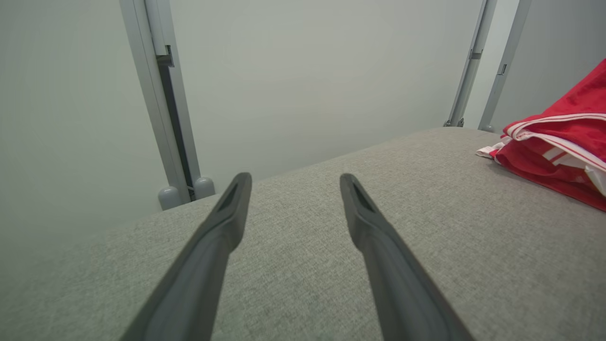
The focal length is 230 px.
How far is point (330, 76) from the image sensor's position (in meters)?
0.586

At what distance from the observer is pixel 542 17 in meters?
0.709

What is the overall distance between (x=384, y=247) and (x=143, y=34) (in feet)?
1.518

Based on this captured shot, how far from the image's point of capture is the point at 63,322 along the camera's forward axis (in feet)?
0.421

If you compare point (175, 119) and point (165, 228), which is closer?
point (165, 228)

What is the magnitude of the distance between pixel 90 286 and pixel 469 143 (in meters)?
0.471

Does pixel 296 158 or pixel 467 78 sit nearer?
pixel 296 158

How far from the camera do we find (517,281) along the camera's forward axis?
0.141 meters

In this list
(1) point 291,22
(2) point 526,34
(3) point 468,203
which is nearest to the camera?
(3) point 468,203

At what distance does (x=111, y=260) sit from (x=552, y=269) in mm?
324

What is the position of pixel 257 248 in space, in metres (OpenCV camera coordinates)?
(-0.034, 0.067, 0.177)

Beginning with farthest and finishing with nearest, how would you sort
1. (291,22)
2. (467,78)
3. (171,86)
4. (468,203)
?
1. (467,78)
2. (291,22)
3. (171,86)
4. (468,203)

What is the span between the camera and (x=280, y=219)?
0.684ft

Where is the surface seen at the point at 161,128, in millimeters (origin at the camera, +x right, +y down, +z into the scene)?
(-263, -62, 430)

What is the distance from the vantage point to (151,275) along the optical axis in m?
0.159

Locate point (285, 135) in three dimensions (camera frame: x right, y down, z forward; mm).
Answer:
(-41, -65, 583)

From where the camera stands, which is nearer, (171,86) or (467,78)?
(171,86)

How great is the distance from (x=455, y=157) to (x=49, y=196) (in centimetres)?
63.4

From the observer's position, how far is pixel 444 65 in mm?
820

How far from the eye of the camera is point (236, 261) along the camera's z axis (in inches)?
6.55

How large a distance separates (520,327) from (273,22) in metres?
0.532

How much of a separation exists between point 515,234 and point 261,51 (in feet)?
1.566

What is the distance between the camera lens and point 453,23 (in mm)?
753
